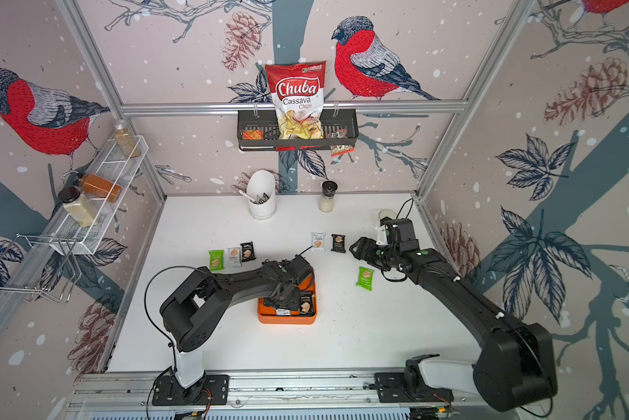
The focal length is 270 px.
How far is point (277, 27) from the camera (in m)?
0.798
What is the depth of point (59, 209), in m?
0.695
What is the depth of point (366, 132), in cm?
107.4
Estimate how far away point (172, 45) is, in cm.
81.4
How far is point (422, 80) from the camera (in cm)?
90.3
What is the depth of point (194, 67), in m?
0.873
